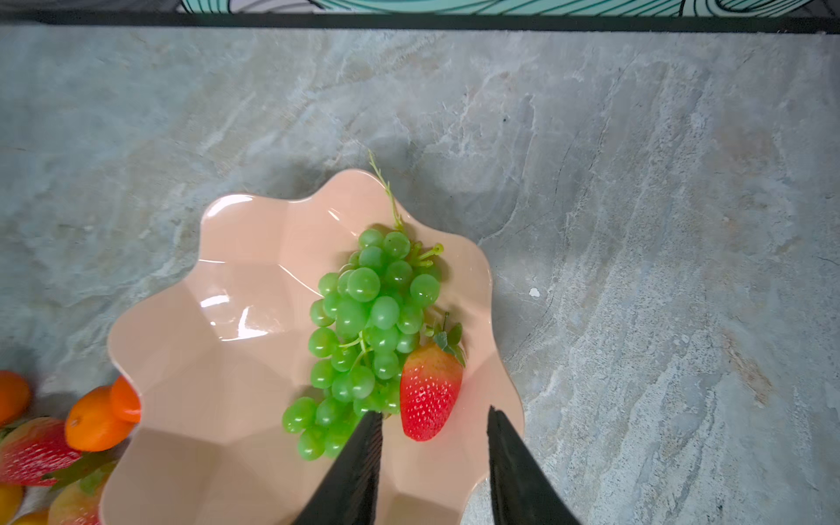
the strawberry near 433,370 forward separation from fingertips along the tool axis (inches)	3
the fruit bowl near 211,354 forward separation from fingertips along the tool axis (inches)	4
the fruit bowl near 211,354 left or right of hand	left
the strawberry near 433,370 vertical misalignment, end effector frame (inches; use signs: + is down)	2
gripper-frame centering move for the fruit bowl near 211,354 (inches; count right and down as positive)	-6, 3
